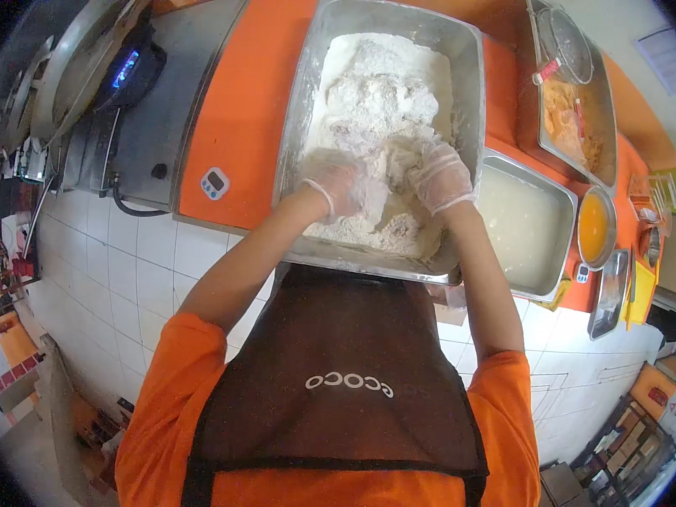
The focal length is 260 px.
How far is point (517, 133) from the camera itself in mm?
486

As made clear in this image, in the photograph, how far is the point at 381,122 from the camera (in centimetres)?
44.9

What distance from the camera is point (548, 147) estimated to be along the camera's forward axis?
14.27 inches

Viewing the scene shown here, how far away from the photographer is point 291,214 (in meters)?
0.344

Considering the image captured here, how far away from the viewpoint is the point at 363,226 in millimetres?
480

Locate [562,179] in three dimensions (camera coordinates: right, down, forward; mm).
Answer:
(592, -195, 472)

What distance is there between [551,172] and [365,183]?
51.0 cm

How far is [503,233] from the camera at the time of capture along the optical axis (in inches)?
18.96

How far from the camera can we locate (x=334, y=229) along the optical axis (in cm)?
49.3

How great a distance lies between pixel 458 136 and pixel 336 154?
24.7 centimetres

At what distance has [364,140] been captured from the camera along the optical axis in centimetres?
45.9

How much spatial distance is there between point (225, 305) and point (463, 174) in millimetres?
390

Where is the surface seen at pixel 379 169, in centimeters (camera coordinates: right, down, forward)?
(7.5, -15.1, 44.7)

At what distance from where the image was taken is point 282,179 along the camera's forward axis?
15.17 inches

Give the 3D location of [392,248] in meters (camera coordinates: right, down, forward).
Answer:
(0.106, -0.010, 0.493)
